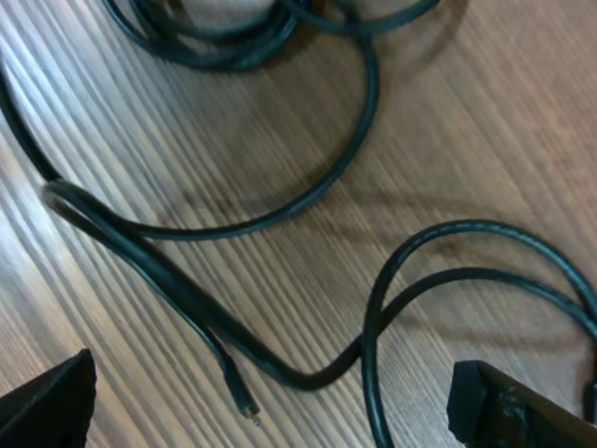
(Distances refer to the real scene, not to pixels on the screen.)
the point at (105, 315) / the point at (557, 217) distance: 22.8 centimetres
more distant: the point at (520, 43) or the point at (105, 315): The point at (105, 315)
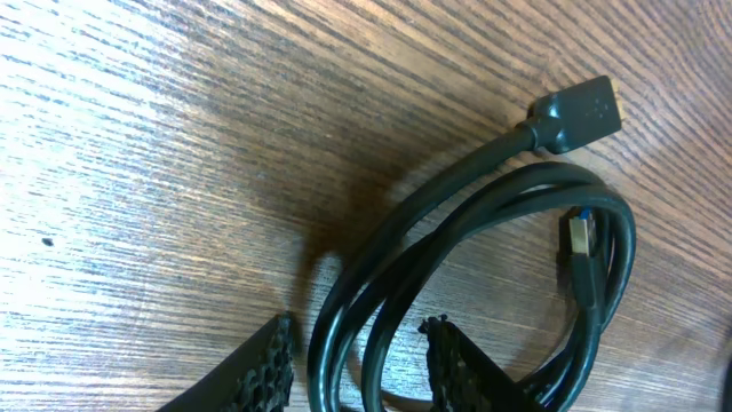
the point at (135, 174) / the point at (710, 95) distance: 16.6 centimetres
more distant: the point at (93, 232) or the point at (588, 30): The point at (588, 30)
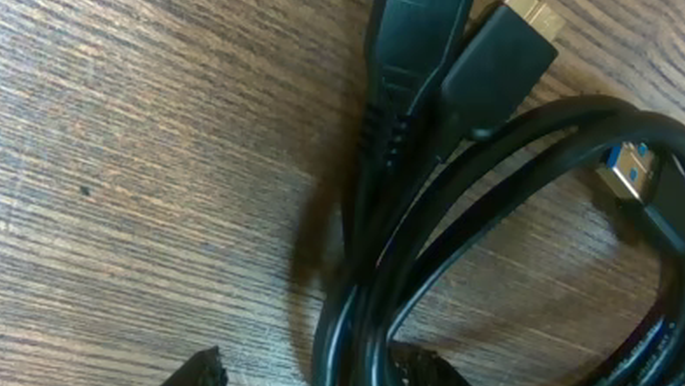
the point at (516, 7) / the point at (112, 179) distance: 8.0 centimetres
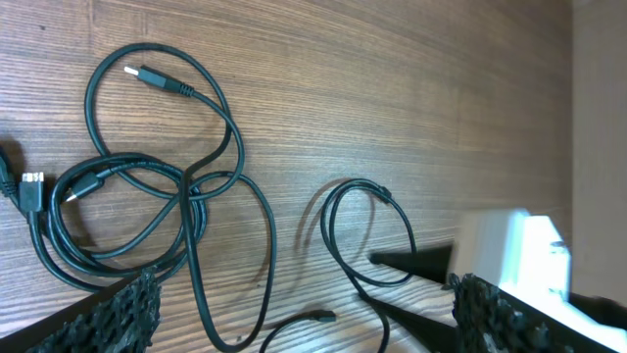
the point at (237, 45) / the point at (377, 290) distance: 32.8 centimetres
